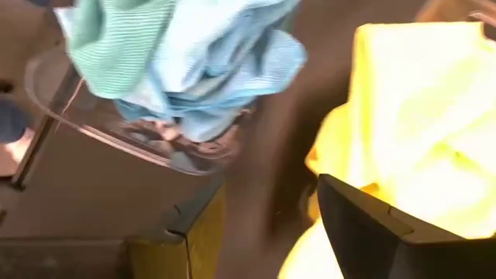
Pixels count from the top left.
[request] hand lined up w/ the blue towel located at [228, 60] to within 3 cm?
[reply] no
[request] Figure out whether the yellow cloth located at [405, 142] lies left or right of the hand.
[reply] The yellow cloth located at [405, 142]? right.
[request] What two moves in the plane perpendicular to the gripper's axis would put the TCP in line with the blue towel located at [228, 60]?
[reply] Move the gripper 24 mm left and 47 mm up.
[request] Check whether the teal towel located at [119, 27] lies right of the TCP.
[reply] no
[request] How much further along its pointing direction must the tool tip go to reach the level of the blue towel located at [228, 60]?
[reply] Still 78 mm.
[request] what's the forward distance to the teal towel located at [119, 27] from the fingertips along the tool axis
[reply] 94 mm in the pointing direction.
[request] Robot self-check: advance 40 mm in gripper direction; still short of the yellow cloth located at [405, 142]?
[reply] yes
